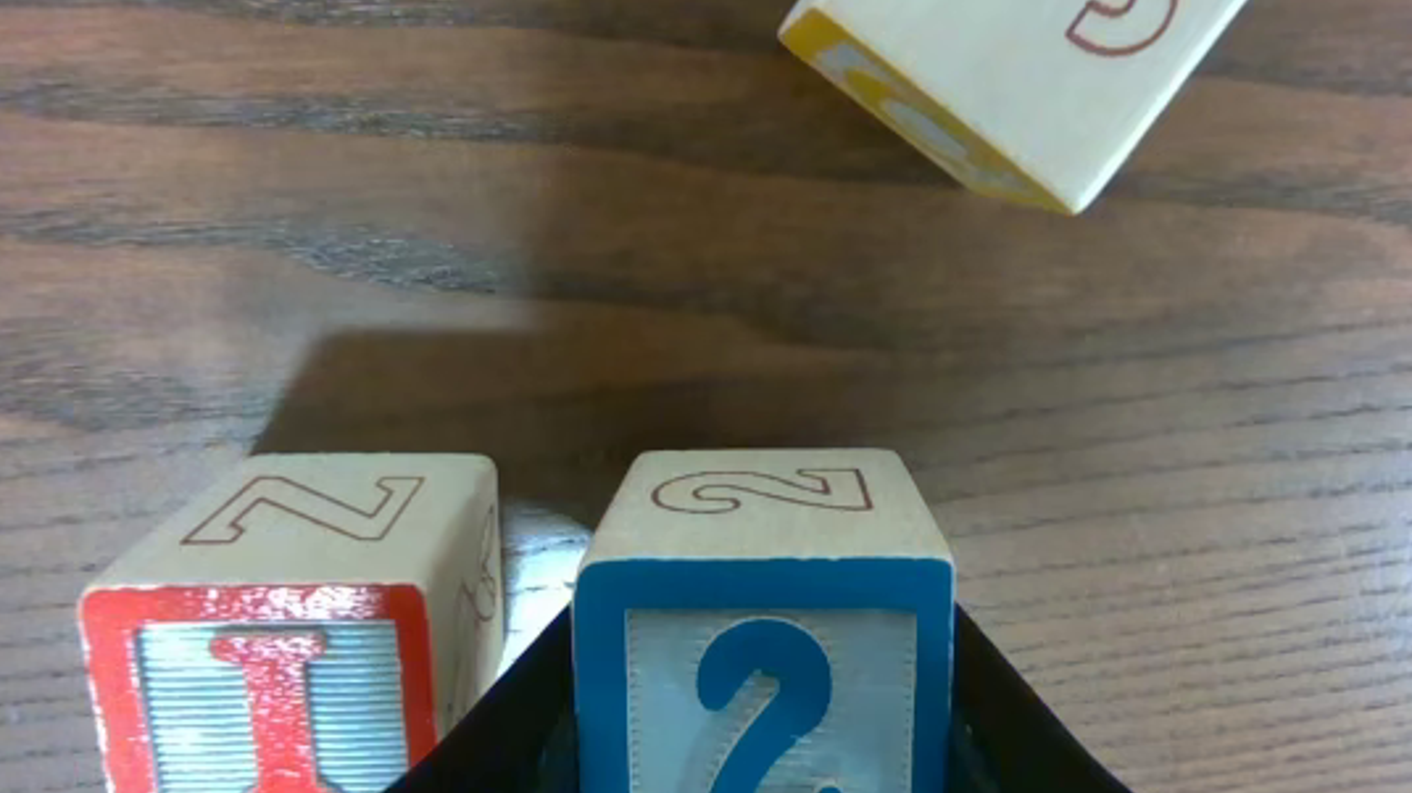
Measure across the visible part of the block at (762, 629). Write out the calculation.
True size ~ 3.2 cm
Opposite edges: (575, 629), (952, 629)
Size in pixels = 952 - 575 = 377 px
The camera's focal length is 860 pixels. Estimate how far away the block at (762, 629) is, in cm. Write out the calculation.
Depth = focal length * true size / size in pixels = 860 * 3.2 / 377 = 7.3 cm
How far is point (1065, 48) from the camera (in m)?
0.068
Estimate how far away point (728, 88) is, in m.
0.096
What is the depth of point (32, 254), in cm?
9.4
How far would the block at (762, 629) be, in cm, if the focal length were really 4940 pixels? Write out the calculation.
Depth = focal length * true size / size in pixels = 4940 * 3.2 / 377 = 41.9 cm
